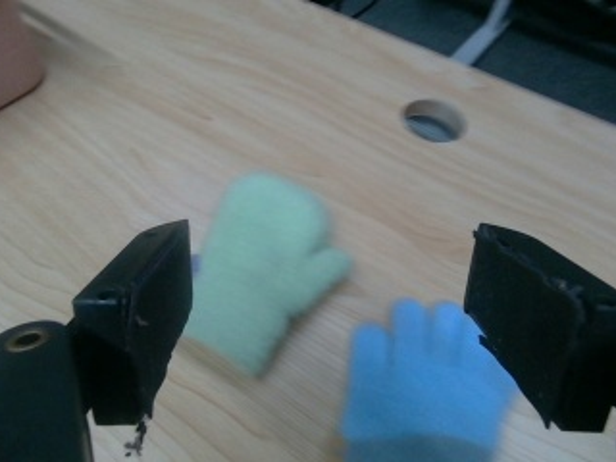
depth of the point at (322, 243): 0.25 m
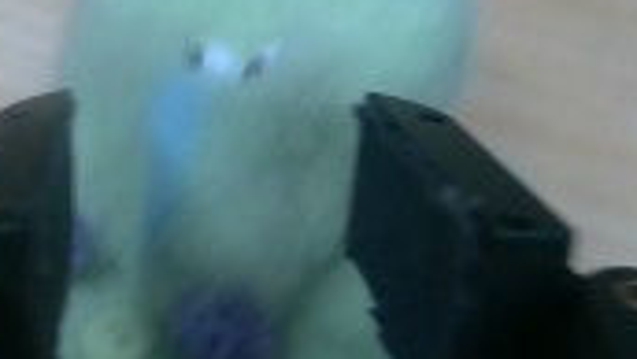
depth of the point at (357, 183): 0.10 m
